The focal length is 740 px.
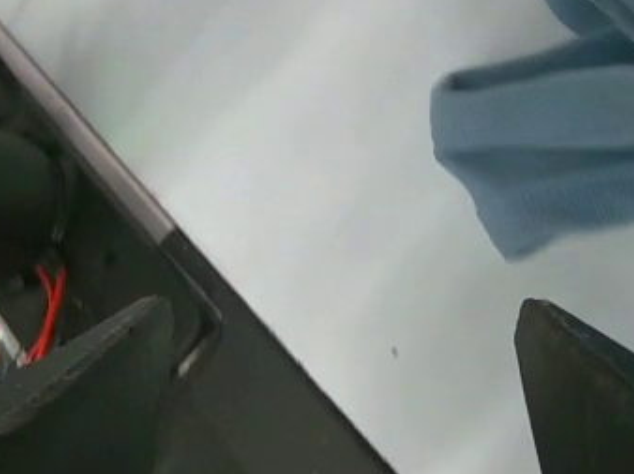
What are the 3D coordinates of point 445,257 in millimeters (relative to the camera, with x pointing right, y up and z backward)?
(43, -7, -247)

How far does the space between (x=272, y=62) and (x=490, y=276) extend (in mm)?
120

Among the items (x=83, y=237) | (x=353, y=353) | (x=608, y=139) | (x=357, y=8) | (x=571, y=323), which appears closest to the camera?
(x=571, y=323)

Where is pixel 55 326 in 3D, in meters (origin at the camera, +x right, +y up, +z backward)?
(-0.104, -0.036, -0.296)

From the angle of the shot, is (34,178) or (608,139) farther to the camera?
(34,178)

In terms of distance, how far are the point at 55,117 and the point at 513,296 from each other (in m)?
0.211

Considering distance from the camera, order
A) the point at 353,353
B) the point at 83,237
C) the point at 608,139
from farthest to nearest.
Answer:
the point at 83,237 > the point at 353,353 > the point at 608,139

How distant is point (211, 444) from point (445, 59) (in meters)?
0.163

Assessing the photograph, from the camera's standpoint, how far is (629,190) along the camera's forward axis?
0.706 ft

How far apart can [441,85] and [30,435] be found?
17.5 centimetres

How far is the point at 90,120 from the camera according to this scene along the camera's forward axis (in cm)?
32.0

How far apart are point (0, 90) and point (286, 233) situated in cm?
15.7

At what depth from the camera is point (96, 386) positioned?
0.359 feet

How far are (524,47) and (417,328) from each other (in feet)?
0.337

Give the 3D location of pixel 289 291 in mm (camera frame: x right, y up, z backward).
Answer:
(-10, -20, -268)

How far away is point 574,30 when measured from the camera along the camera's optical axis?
23.5cm

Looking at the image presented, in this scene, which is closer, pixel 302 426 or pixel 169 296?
pixel 302 426

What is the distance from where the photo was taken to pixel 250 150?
285 mm

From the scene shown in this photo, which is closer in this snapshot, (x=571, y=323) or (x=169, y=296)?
(x=571, y=323)

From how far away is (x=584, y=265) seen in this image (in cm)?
22.8

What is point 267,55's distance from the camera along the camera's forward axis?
0.289m

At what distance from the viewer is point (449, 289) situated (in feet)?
0.803

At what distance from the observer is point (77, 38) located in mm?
332
